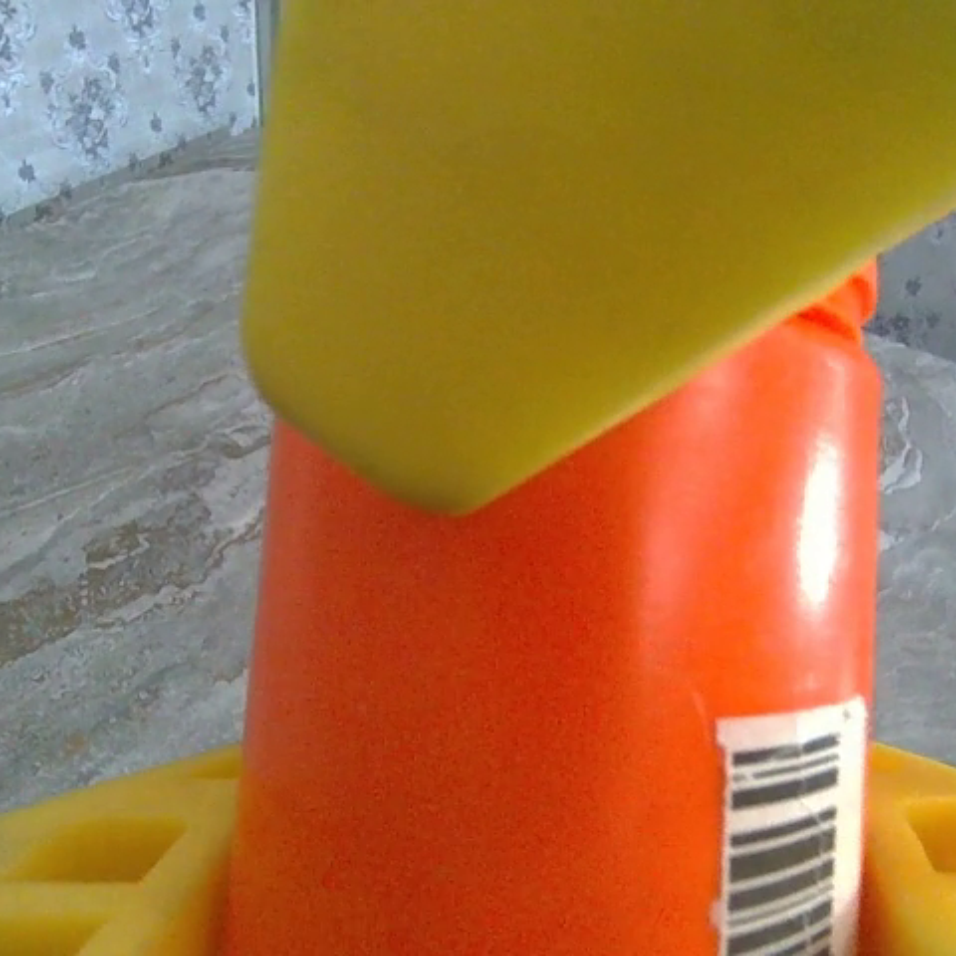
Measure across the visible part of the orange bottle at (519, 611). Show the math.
Real span ≈ 4.6 cm
Edge pixels: (259, 611), (871, 611)
Span in pixels = 871 - 259 = 612 px
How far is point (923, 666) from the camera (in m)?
0.330
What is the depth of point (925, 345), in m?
0.615
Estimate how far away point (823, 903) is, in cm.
5.4
